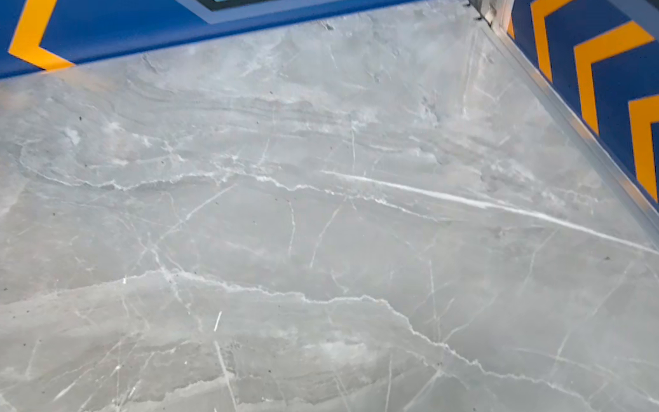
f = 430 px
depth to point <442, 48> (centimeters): 41.5
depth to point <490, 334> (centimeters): 23.1
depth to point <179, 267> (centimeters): 28.5
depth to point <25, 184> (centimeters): 34.8
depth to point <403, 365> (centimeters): 22.6
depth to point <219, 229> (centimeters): 30.2
